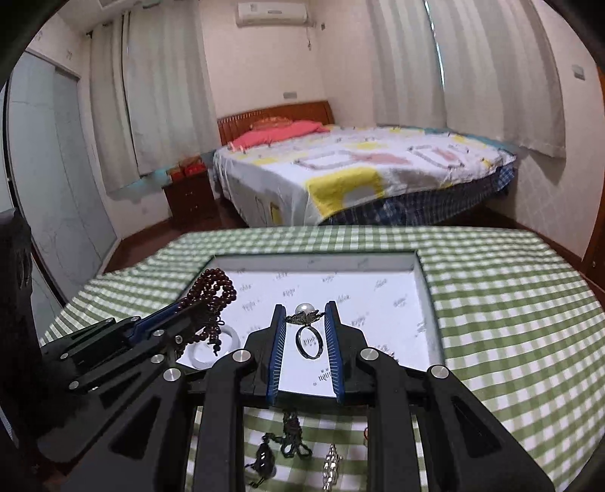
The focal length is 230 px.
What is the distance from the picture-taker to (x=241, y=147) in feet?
5.988

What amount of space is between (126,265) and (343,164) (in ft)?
6.426

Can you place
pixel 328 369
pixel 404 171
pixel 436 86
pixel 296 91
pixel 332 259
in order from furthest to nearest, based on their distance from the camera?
pixel 296 91
pixel 436 86
pixel 404 171
pixel 332 259
pixel 328 369

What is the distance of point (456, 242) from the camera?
378mm

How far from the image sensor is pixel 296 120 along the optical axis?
7.774 ft

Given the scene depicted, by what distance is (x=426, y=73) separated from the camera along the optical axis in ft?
3.689

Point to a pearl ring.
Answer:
[308,329]

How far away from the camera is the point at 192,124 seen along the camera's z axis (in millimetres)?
1853

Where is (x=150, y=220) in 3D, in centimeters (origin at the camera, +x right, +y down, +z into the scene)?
(-171.9, -35.9, 212.6)

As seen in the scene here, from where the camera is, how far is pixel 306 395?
6.23 inches

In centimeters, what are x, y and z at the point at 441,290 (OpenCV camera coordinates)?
(18.2, 5.0, 27.1)

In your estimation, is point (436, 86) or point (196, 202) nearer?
point (436, 86)

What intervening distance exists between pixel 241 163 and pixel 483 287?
3.737 ft

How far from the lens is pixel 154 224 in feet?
7.088

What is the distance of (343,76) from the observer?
2.014 m

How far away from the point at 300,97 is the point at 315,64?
54.7 centimetres

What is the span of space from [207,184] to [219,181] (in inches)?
9.03

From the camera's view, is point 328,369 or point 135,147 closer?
point 328,369
